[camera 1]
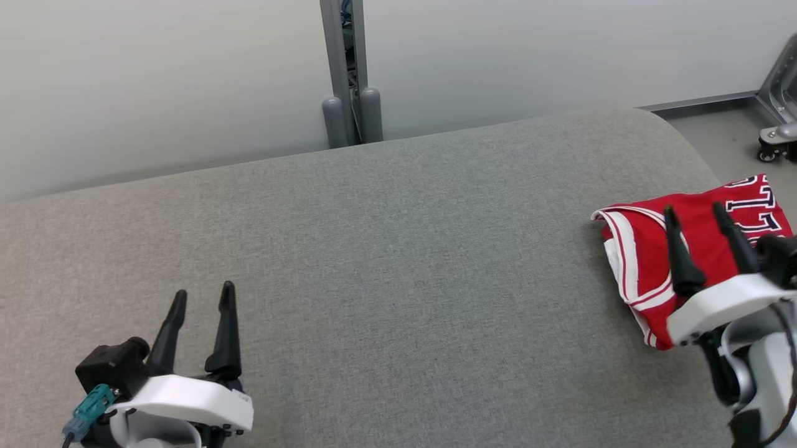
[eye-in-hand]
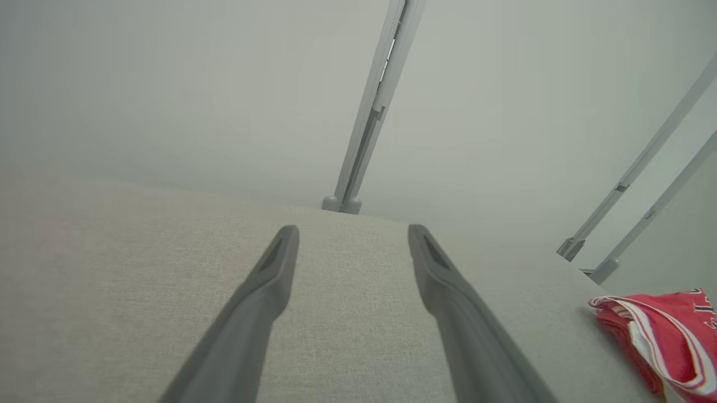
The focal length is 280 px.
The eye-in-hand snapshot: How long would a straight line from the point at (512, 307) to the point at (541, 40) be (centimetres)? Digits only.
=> 63.1
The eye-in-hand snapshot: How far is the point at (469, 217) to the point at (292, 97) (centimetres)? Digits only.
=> 65.3
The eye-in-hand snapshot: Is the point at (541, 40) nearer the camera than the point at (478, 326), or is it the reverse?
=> point at (478, 326)
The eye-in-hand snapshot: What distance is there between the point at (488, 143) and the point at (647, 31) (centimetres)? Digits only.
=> 51.5
